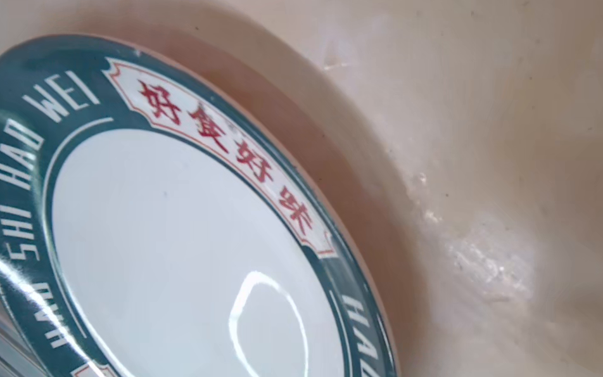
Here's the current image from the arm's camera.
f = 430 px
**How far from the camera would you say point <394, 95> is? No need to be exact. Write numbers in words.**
Ten centimetres.

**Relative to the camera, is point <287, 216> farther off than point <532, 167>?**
Yes.

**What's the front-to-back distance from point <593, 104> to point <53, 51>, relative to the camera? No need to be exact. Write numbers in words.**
Five centimetres.

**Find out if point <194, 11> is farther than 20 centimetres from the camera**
No.

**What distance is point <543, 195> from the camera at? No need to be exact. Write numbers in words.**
Nine centimetres.

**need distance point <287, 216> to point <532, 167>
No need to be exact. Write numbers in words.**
Seven centimetres.

